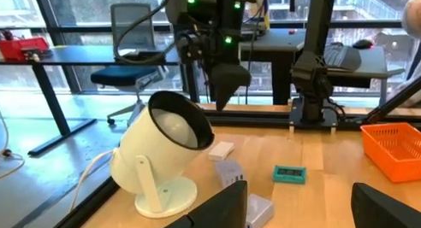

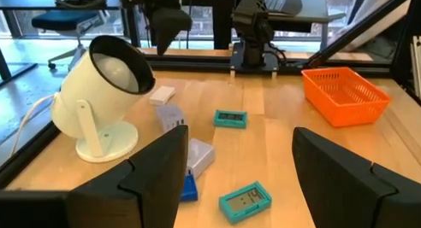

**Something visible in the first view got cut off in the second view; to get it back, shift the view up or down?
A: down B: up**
B: up

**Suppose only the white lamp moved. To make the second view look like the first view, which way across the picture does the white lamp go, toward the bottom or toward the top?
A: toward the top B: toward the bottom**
B: toward the bottom

